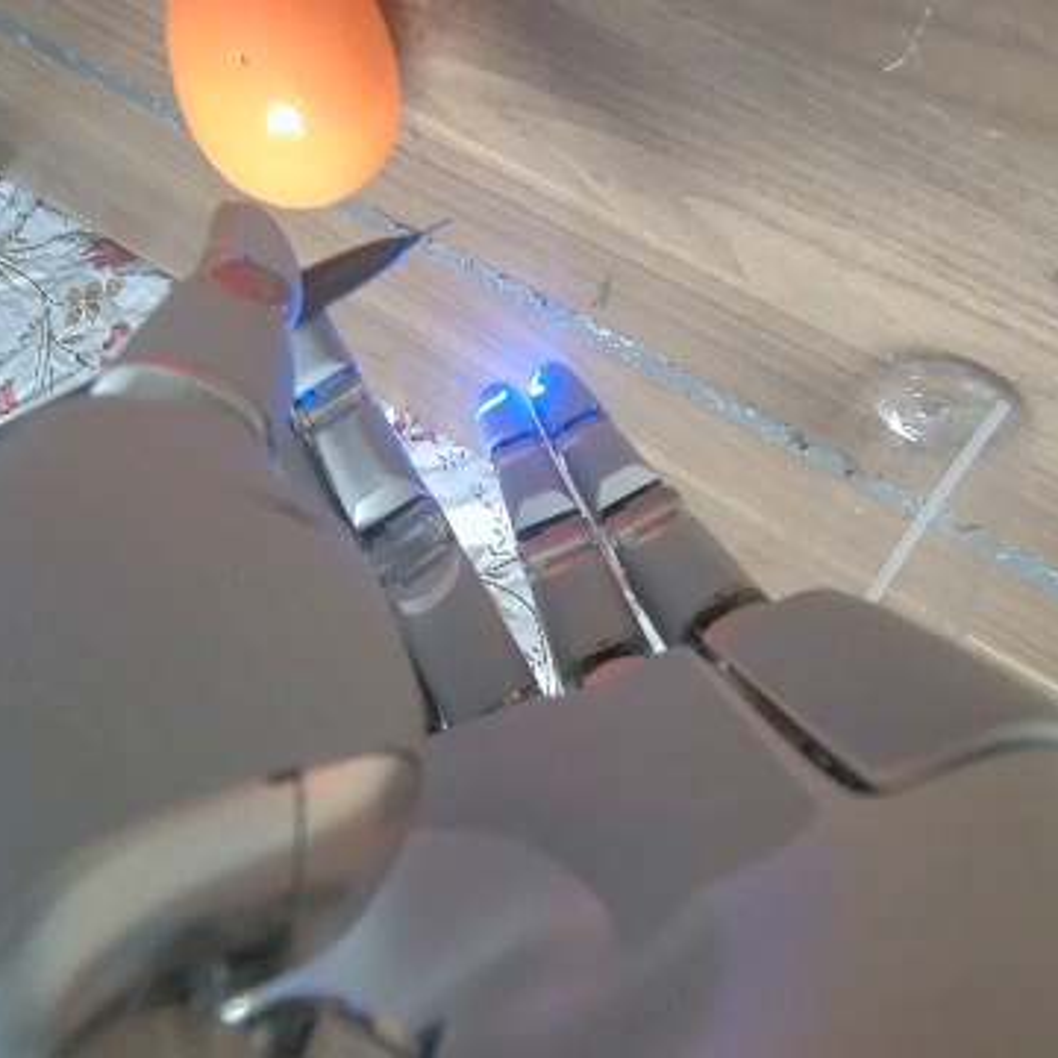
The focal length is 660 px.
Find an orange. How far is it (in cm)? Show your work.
Pixel: (283, 63)
Edges: (180, 104), (398, 104)
Size in the image = 398 − 180 = 218 px
True size ≈ 7.0 cm
Depth = focal length × true size / size in the image = 660 × 7.0 / 218 = 21.2 cm
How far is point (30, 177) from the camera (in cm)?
60.5
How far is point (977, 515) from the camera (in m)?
0.287
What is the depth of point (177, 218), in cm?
50.2
